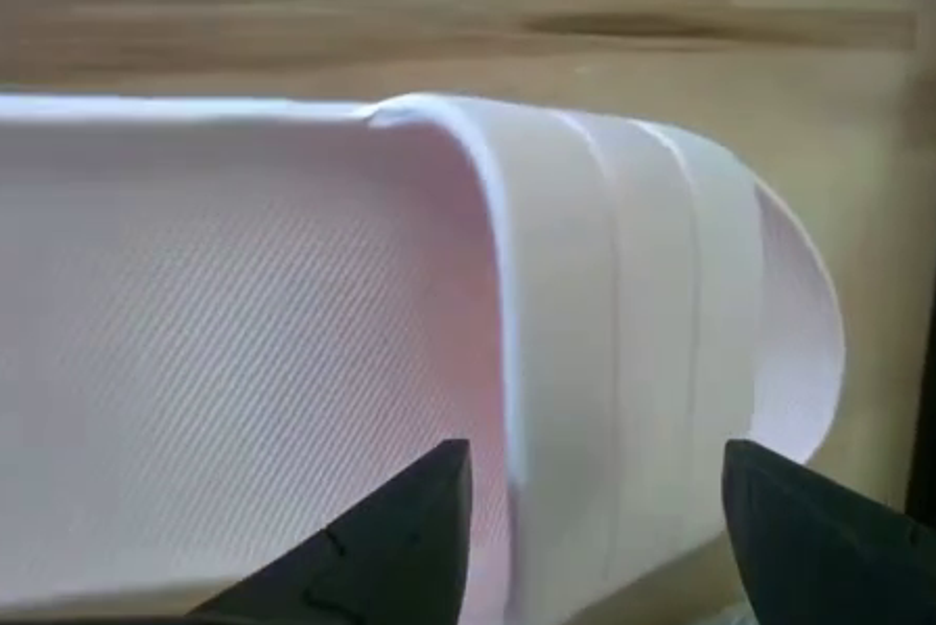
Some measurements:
### What's the approach distance from the fingertips to the pink slide at (260, 335)? If something is missing from the image, reply 'N/A'.
4.1 centimetres.

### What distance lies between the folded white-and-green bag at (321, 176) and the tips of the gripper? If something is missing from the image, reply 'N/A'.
N/A

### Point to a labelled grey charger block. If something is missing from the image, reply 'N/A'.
N/A

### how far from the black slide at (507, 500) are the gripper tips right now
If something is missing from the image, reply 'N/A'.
N/A

